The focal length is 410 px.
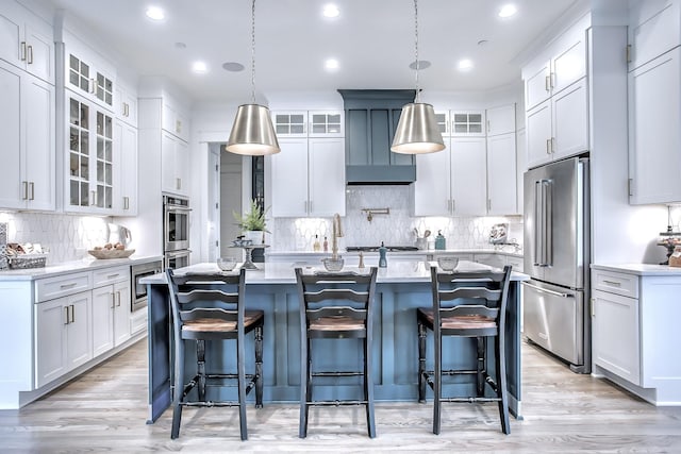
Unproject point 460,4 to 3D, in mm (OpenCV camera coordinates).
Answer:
(959, -1782, 3297)

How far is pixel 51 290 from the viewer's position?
2.91 m

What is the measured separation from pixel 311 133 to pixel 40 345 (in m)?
3.70

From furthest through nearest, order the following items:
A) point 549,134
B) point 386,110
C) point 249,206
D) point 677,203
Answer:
point 249,206 → point 386,110 → point 549,134 → point 677,203

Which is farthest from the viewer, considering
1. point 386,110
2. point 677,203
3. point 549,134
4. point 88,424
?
point 386,110

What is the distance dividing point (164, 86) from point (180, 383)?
148 inches

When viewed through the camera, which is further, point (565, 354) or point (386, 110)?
point (386, 110)

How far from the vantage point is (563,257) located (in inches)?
136

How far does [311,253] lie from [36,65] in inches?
129

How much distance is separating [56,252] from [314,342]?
8.94ft

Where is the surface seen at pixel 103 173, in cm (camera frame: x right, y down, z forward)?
(-236, -53, 410)

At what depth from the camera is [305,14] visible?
343cm

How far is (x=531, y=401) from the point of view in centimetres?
280

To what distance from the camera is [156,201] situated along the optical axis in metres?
4.77

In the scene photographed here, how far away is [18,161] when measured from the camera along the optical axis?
3.02 metres

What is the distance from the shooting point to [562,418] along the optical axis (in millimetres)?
2547

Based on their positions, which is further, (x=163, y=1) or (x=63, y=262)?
(x=63, y=262)

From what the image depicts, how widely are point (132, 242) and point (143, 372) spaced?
1854mm

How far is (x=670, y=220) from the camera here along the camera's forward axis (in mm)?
3229

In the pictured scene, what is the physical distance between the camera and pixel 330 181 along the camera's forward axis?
541 centimetres

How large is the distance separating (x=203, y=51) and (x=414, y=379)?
364cm

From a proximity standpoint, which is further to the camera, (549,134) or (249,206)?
(249,206)

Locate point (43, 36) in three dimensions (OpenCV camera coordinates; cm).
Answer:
(-237, -152, 328)
